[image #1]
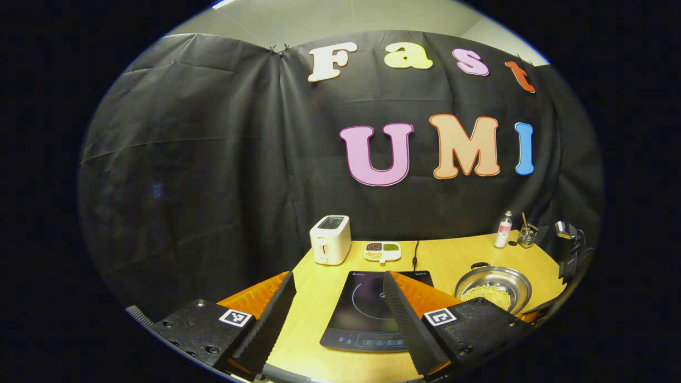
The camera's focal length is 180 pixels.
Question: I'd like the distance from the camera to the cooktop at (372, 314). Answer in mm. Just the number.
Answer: 323

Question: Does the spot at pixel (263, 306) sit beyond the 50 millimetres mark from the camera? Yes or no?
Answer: Yes

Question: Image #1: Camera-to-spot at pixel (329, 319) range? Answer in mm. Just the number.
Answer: 350

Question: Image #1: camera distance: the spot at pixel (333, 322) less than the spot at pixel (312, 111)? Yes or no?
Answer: Yes

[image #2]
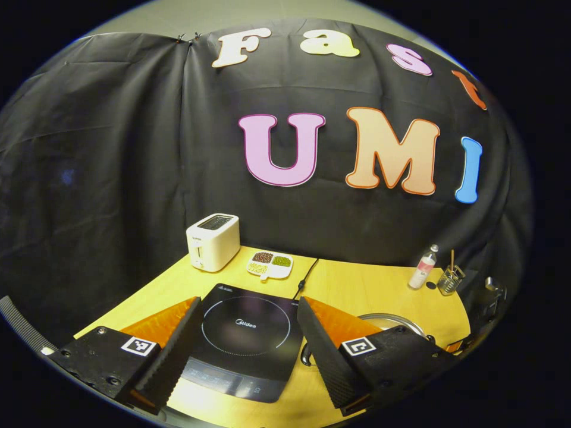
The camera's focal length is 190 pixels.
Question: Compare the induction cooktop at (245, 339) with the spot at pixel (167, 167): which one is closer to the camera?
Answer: induction cooktop at (245, 339)

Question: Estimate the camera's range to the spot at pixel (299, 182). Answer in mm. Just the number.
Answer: 654

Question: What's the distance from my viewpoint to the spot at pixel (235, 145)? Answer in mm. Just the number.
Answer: 654

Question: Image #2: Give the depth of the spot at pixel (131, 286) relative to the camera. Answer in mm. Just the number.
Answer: 548

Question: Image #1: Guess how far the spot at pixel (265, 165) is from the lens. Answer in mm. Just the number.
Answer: 752

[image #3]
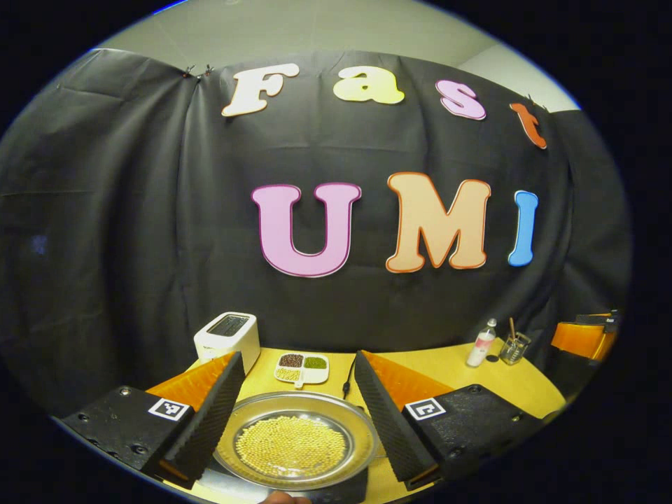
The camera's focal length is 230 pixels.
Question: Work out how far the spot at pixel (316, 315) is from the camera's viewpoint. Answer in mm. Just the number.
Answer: 659

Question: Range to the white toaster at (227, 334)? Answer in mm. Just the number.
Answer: 477

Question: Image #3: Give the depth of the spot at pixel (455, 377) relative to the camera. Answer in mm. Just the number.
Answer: 509

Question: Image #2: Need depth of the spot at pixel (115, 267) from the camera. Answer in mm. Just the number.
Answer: 481

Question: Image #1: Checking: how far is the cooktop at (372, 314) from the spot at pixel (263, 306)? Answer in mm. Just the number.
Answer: 371

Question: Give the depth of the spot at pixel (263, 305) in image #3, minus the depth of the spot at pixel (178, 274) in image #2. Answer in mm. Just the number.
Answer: 137

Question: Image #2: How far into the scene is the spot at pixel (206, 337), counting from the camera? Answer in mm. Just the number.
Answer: 285

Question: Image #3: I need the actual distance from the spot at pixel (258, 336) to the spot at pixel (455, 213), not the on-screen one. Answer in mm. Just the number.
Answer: 757

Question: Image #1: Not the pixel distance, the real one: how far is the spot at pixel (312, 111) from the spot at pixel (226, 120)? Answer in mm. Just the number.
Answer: 404

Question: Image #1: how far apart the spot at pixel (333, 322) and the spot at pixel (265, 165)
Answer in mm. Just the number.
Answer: 729

